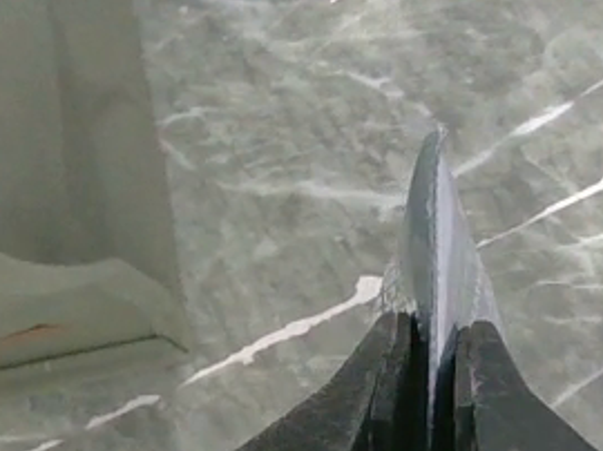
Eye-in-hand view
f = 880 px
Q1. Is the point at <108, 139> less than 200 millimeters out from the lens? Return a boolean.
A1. False

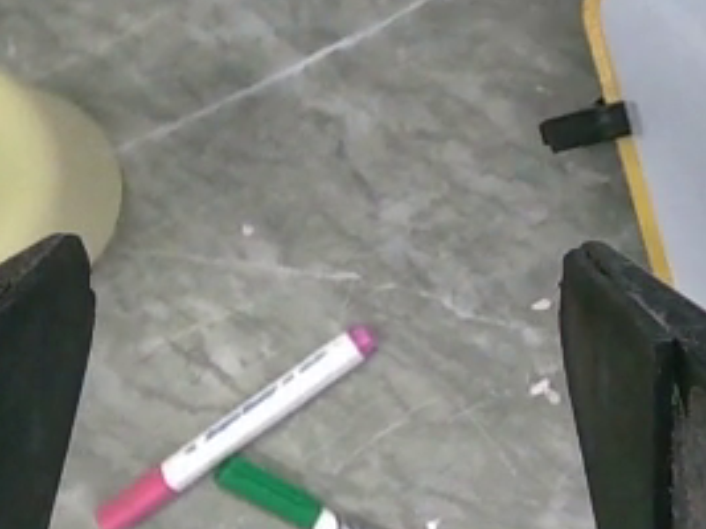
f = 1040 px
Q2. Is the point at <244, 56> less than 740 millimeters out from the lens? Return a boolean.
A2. True

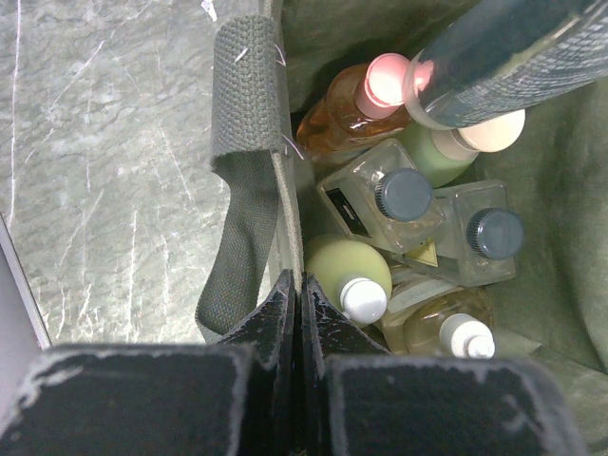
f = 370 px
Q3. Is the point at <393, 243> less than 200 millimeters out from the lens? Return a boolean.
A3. False

